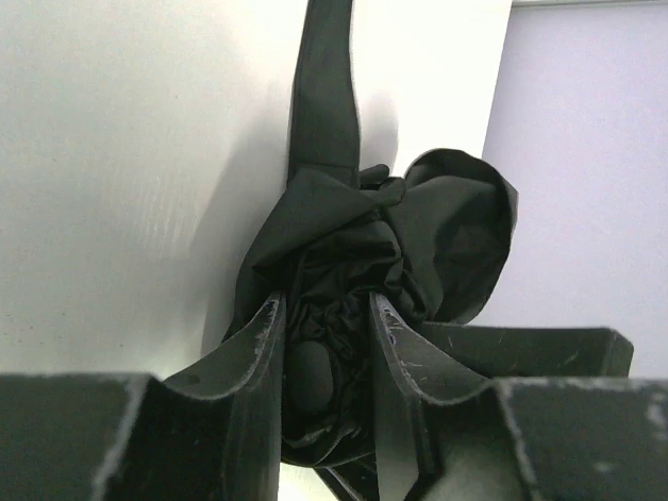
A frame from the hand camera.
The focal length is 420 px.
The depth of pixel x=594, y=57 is 68.1 cm.
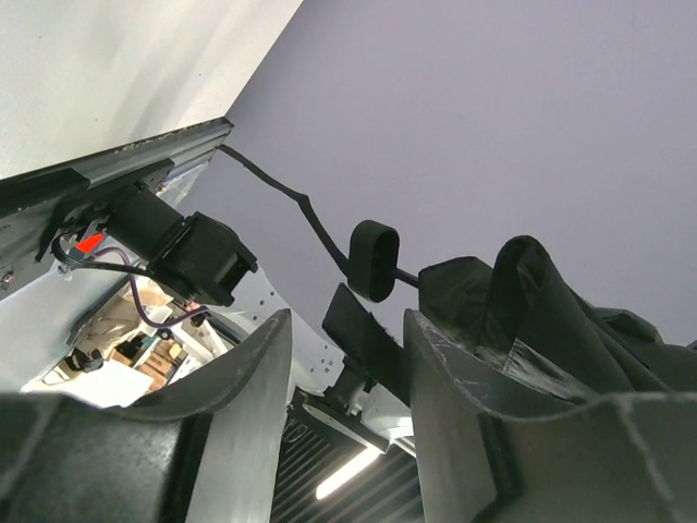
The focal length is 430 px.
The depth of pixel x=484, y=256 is 76.0 cm.
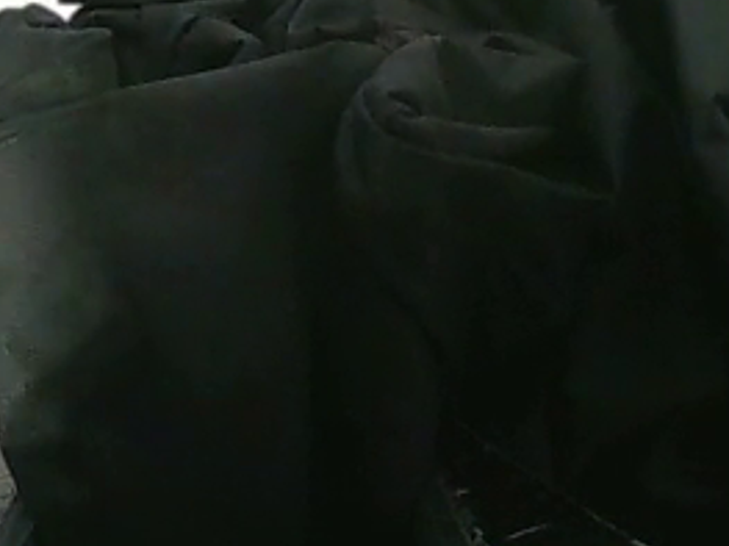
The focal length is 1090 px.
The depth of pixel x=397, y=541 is 10.4 cm.
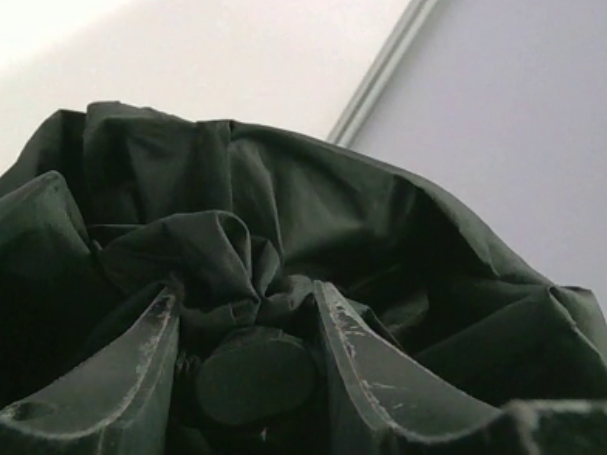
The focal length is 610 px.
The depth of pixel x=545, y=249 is 76.0 cm.
